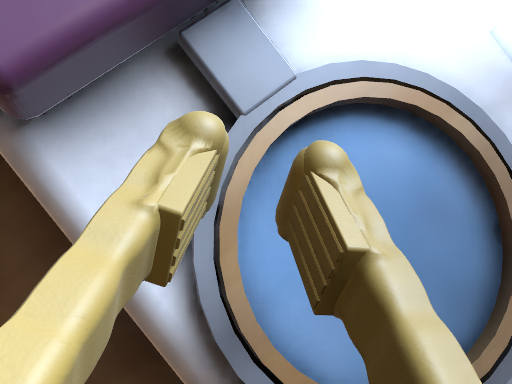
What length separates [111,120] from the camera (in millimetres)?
168

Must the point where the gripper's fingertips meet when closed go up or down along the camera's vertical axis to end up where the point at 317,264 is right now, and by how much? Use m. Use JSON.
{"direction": "down", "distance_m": 0.022}

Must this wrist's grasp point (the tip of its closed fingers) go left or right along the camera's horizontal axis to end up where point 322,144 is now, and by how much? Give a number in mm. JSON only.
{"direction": "right", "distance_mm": 18}

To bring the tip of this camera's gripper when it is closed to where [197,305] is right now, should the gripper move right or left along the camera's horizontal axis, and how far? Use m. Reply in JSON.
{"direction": "left", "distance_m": 0.019}

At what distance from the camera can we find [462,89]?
0.658 feet

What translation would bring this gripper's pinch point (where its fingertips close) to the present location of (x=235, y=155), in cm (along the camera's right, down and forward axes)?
(-0.7, -0.8, 4.0)

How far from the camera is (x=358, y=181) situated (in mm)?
124

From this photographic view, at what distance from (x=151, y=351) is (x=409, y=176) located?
140mm

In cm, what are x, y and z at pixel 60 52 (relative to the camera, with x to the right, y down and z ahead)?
(-5.3, -3.8, 13.1)

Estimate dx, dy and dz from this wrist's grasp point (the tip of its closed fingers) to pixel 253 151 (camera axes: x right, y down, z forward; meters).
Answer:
(0.000, -0.009, 0.032)

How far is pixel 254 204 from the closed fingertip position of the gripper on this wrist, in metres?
0.038

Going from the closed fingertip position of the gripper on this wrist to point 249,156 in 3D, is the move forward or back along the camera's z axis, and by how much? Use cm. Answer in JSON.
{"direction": "forward", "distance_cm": 3.1}

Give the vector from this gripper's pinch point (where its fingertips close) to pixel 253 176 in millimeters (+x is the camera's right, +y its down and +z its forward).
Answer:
(0, 0, 38)

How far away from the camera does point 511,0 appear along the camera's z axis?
0.698ft

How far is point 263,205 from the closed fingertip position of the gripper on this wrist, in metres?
0.039

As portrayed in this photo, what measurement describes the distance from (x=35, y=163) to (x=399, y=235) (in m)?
0.131

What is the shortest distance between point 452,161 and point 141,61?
4.91 inches

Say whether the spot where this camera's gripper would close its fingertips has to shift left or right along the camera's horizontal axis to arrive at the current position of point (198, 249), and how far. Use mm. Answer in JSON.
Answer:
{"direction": "left", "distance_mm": 18}

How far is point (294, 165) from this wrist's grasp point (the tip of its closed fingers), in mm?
14

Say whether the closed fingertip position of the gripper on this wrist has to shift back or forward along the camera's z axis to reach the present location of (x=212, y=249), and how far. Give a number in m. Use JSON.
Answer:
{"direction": "forward", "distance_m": 0.026}
